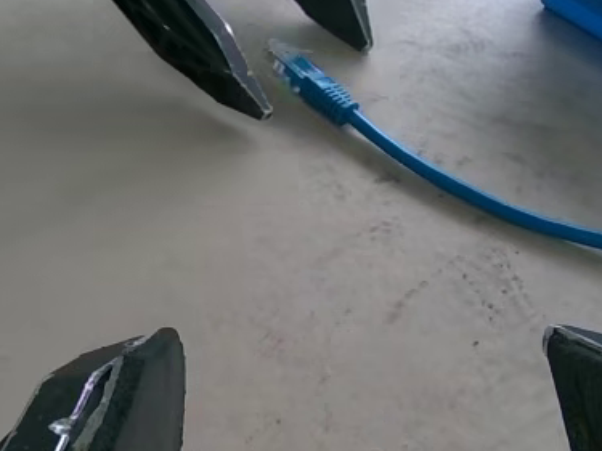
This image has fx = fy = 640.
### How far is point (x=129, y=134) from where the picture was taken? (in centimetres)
Approximately 21.6 centimetres.

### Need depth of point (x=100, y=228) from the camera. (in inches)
Approximately 7.5 inches.

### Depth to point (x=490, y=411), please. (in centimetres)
Approximately 15.4 centimetres.

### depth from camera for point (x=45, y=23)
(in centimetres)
Approximately 25.4 centimetres.

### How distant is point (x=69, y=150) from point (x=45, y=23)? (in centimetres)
Approximately 7.4 centimetres.

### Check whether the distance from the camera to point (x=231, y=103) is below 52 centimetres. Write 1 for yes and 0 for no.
1

